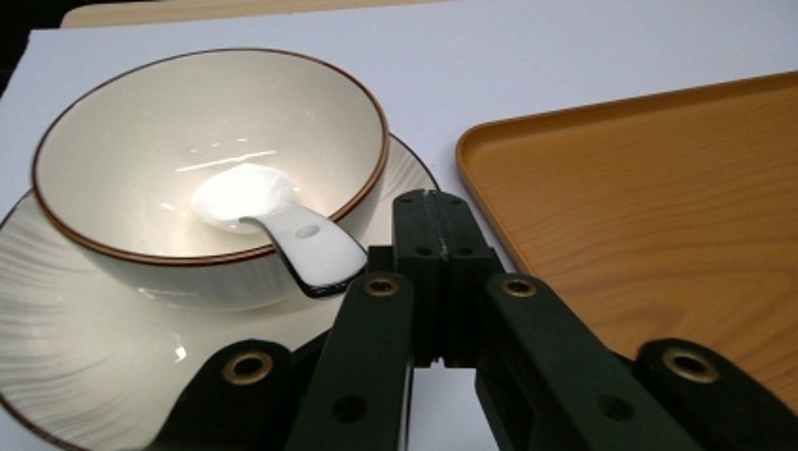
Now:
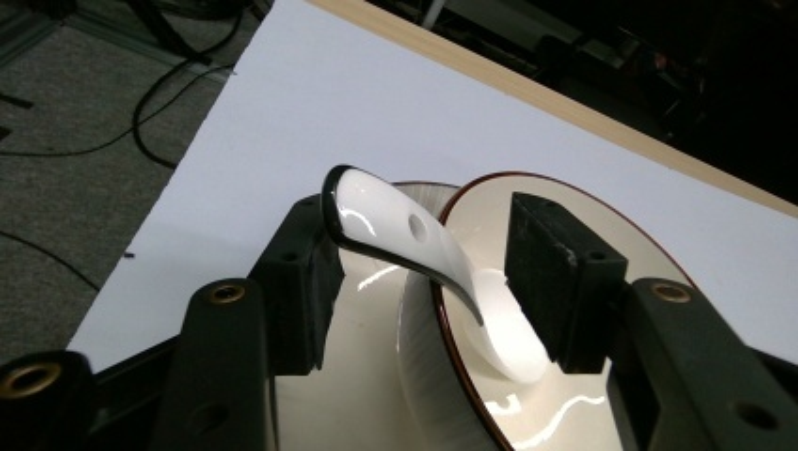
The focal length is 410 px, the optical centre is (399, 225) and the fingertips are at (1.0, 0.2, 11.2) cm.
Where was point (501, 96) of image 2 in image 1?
[283, 14]
